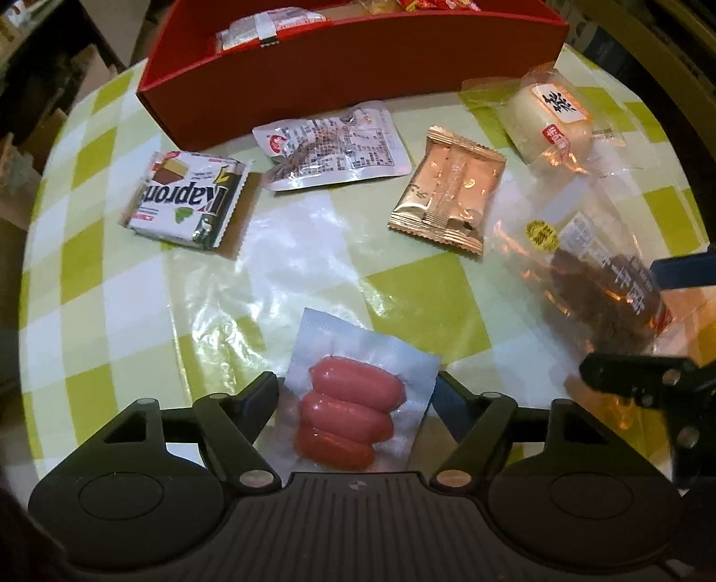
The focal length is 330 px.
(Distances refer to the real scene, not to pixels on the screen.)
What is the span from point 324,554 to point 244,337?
0.138m

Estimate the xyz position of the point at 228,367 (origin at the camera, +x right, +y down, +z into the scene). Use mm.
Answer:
(-67, 33, 162)

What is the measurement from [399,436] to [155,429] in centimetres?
10.6

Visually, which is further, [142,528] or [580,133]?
[580,133]

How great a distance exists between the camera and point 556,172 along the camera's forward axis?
6.13 inches

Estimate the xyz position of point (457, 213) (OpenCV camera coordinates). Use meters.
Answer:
(0.052, -0.047, 0.168)

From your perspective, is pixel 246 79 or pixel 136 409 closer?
pixel 136 409

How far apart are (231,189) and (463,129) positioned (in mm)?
149

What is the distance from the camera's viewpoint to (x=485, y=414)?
89mm

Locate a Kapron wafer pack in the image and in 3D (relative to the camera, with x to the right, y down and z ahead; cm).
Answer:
[188, 198], at (-9.8, -6.0, 17.0)

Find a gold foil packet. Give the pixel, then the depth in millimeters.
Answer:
[448,187], 171 millimeters

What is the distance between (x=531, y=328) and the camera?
0.158 m

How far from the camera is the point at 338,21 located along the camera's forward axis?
13.1 centimetres

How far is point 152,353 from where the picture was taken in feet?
0.545

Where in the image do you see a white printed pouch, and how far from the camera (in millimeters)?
(336,147), 179 millimeters

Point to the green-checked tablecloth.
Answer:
(112, 290)

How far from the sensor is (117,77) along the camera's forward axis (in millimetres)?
248

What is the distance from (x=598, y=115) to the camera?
0.471 ft

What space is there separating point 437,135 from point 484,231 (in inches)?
2.65

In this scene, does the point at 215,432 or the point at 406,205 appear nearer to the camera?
the point at 215,432

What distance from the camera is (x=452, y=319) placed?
0.162 m
